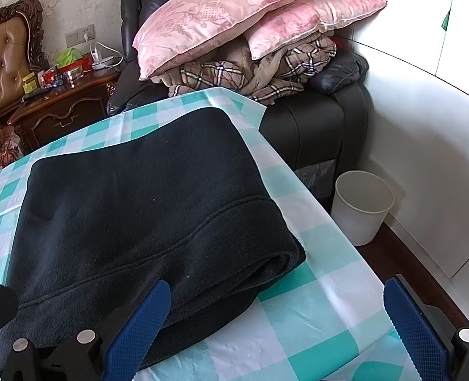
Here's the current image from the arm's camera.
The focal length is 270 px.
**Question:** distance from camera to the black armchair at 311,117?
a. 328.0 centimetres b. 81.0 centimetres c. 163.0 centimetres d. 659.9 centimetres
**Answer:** b

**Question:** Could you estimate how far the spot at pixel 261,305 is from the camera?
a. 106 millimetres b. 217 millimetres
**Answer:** b

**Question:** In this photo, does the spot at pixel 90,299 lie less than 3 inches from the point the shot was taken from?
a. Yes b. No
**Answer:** b

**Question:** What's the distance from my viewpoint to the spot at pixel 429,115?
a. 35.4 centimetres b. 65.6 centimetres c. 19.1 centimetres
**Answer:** b

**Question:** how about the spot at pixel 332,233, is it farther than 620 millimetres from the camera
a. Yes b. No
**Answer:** b

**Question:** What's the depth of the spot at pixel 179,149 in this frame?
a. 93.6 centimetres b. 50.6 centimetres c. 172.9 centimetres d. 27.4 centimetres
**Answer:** d

